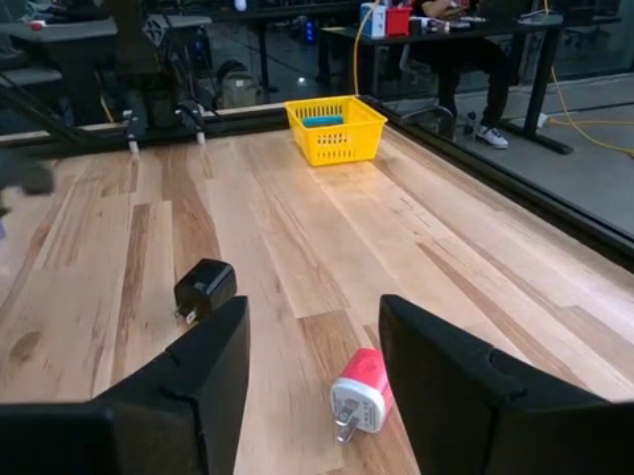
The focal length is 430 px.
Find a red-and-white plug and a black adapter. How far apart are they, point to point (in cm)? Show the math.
Red-and-white plug: at (359, 392), depth ≈ 22.0 cm
Black adapter: at (202, 289), depth ≈ 30.9 cm
Offset across the image ≈ 10.6 cm
Depth offset = 30.9 − 22.0 = 8.9 cm
Total distance = √(offset across the image² + depth offset²) = √(10.6² + 8.9²) = 13.8 cm
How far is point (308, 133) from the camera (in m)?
0.572
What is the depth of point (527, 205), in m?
0.454
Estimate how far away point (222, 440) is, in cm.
7.5
